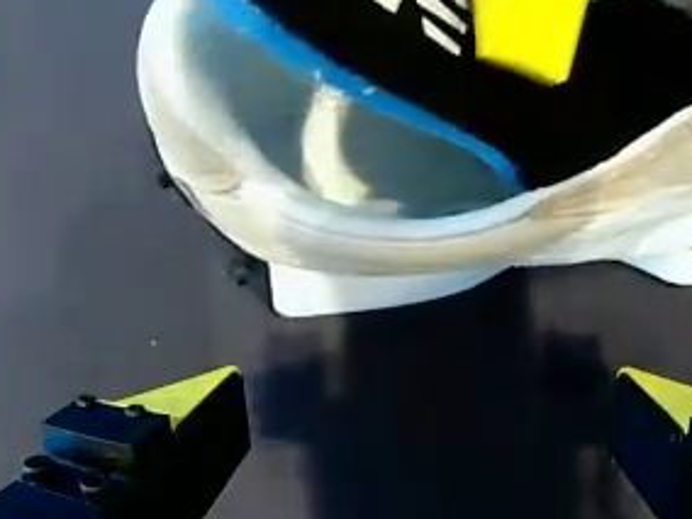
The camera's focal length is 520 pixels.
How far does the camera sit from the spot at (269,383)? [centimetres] 19.6
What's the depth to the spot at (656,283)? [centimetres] 17.6
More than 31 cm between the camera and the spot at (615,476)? No
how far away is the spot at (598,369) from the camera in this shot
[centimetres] 17.6
